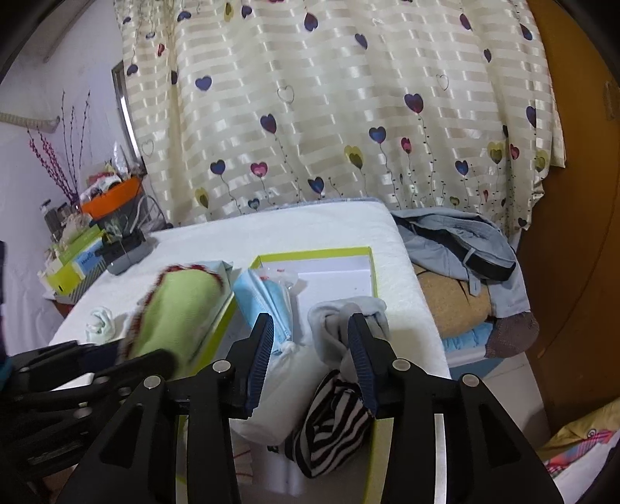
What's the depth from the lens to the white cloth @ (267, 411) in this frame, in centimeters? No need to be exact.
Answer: Maybe 13 cm.
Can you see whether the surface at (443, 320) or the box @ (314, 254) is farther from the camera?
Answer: The surface at (443, 320) lies farther out.
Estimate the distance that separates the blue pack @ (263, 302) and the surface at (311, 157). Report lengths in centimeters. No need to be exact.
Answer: That's roughly 50 cm.
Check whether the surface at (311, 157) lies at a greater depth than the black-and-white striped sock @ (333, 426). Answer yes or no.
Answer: yes
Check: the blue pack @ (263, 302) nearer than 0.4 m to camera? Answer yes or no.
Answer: yes
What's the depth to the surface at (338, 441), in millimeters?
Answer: Around 110 mm.
